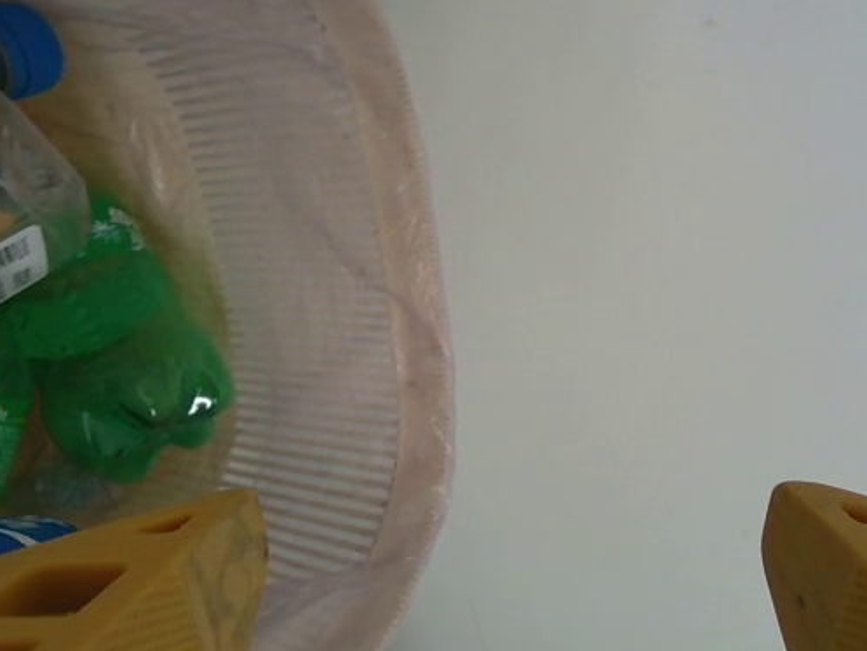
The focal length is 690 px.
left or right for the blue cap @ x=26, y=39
Confirmed: left.

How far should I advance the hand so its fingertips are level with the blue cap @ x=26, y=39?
The blue cap @ x=26, y=39 is 6.5 in ahead.

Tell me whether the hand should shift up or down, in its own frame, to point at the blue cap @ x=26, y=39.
The gripper should go up.

